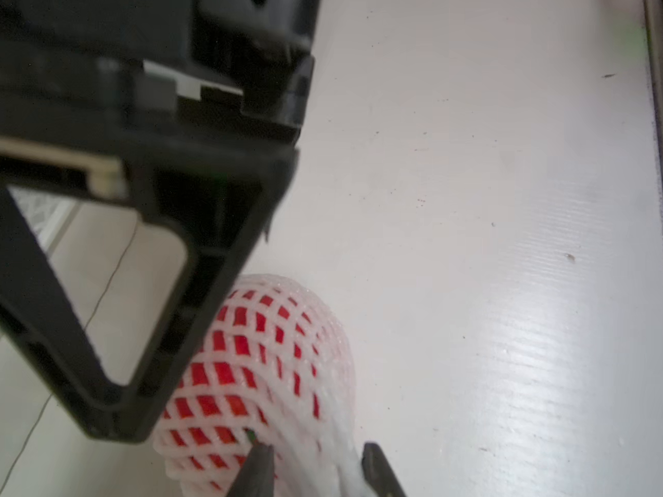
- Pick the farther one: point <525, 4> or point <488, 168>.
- point <525, 4>
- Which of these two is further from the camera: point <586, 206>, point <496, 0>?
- point <496, 0>
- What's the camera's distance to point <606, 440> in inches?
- 6.5 inches
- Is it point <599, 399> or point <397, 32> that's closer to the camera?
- point <599, 399>
